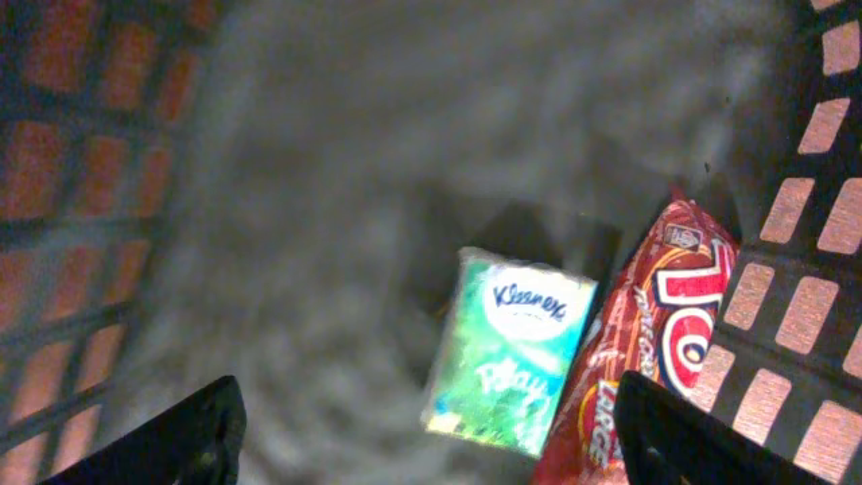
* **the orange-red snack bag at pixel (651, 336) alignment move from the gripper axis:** right 8.8 centimeters / down 3.7 centimeters
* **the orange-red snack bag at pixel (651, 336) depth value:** 17.3 centimeters
